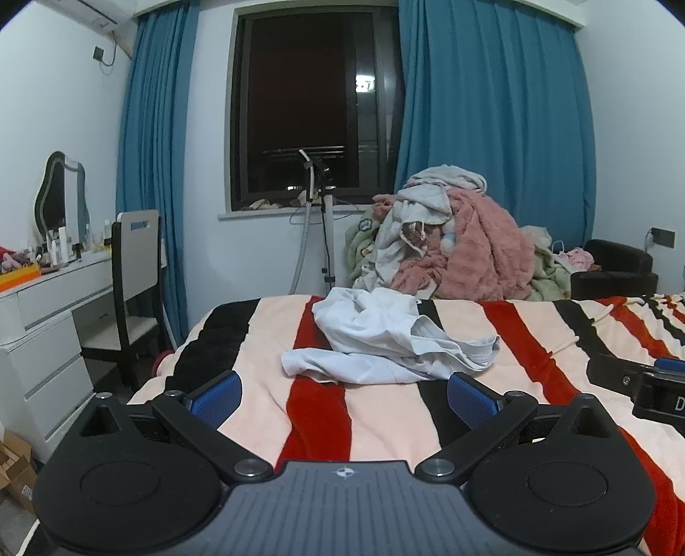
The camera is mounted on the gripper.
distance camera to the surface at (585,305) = 2.4 ft.
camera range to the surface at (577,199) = 5.7 ft.
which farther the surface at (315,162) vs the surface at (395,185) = The surface at (395,185).
